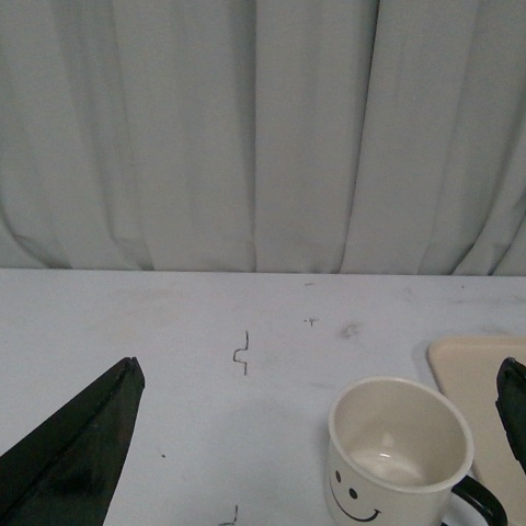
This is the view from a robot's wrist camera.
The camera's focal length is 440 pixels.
how much do we translate the arm in the plane perpendicular to the gripper's axis to target the handle
Give it in inches.
4.8 in right, then 7.6 in down
How far away along the pointing direction is the handle from the gripper fingertips (inches)?
Approx. 3.3 in
How far do you have to raise or lower the gripper, in its own frame, to point straight at the mug (inches)?
9.8 in down
Give the lateral move that would center the gripper on the mug. Give it in inches.
3.9 in right
